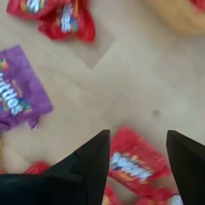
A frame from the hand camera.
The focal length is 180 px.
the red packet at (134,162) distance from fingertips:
0.118 meters
